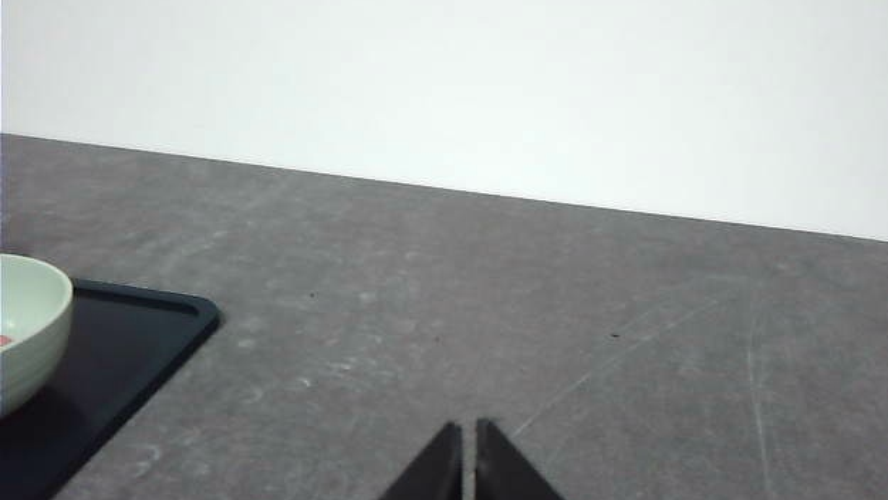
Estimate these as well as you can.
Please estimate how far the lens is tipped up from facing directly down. 67 degrees
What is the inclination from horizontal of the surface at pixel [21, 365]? 77 degrees
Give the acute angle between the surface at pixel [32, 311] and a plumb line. 30 degrees
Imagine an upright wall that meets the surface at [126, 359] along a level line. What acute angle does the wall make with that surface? 89 degrees
